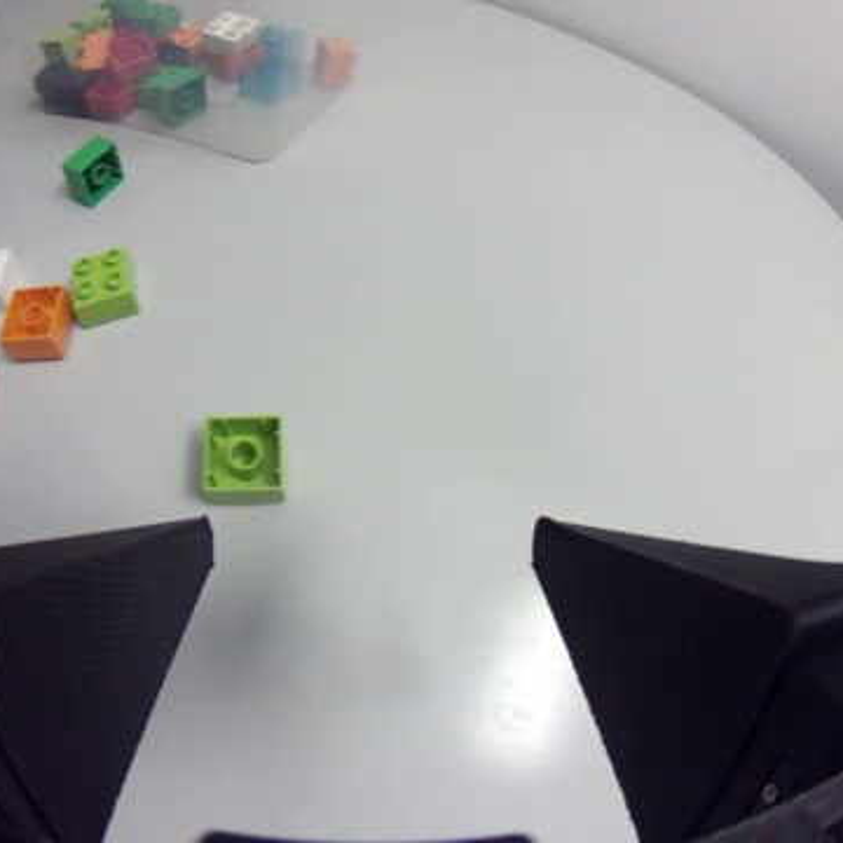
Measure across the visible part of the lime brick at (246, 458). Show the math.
Actual span ≈ 3.2 cm
Edge pixels: (202, 458), (279, 458)
Span in the image = 279 - 202 = 77 px
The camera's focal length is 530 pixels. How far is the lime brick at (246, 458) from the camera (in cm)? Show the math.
Depth = focal length * actual span / span in the image = 530 * 3.2 / 77 = 22.0 cm
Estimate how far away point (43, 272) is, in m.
0.255
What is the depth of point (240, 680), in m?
0.182
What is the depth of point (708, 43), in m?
0.419
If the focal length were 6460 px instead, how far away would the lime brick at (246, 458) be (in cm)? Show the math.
Depth = focal length * actual span / span in the image = 6460 * 3.2 / 77 = 268.5 cm
